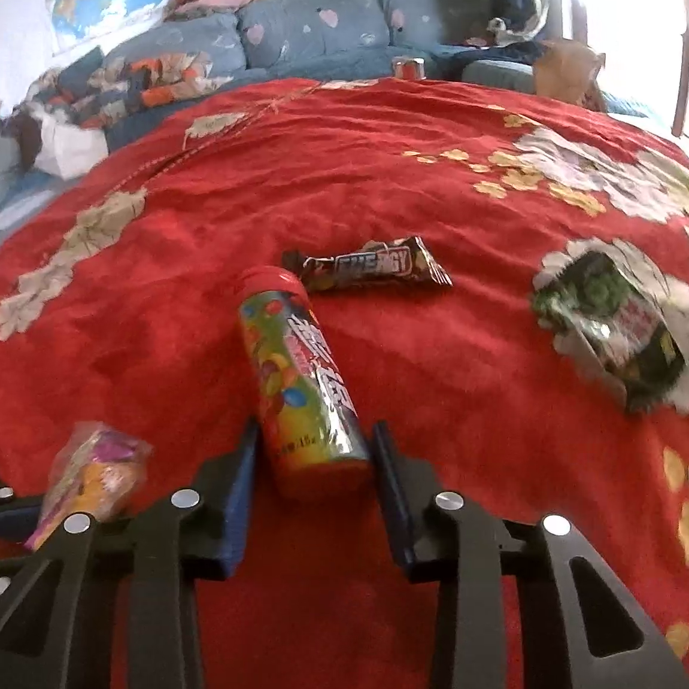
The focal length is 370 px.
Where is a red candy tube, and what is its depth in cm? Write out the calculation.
Location: (302, 377)
Edge pixels: (258, 392), (337, 368)
Span in the image = √((337 - 258)² + (392 - 368)²) = 83 px
True span ≈ 2.8 cm
Distance from the camera = focal length × true span / span in the image = 370 × 2.8 / 83 = 12.5 cm
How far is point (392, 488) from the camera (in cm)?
8.7
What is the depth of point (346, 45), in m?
1.78
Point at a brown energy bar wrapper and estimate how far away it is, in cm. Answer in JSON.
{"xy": [368, 266], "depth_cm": 16.4}
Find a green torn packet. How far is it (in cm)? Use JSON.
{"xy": [613, 329], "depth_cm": 11.5}
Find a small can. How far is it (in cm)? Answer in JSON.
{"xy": [410, 69], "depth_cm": 55.1}
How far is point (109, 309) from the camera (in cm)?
19.1
